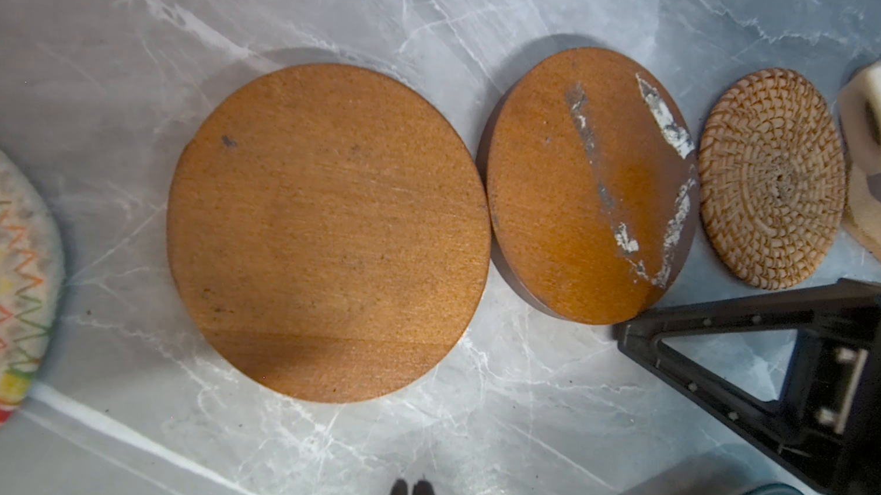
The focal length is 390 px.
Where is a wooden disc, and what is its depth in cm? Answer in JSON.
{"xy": [327, 220], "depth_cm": 13.3}
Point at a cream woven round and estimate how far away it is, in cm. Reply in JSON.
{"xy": [771, 150], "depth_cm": 20.4}
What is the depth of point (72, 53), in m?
0.121
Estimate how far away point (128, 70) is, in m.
0.125
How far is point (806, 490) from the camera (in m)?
0.226
